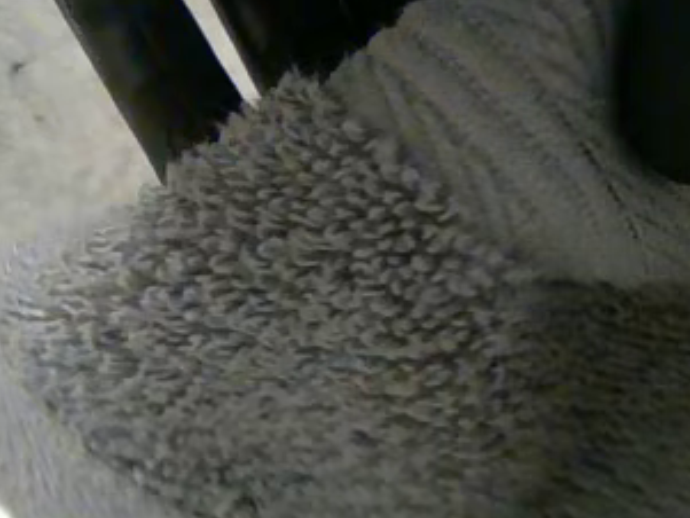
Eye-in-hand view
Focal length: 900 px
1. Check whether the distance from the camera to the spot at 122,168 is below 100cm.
yep
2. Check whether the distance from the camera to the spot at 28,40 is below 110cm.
yep
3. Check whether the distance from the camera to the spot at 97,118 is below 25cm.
nope
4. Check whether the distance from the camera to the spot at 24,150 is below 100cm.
yep
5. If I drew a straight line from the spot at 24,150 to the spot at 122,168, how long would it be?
around 5.6cm
